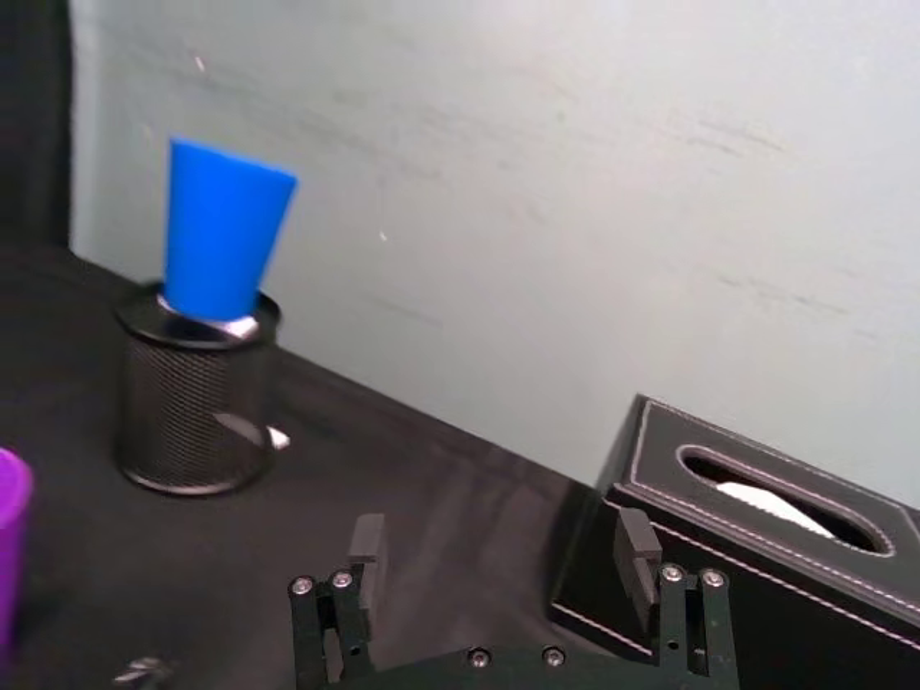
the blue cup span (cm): 8
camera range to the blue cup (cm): 27
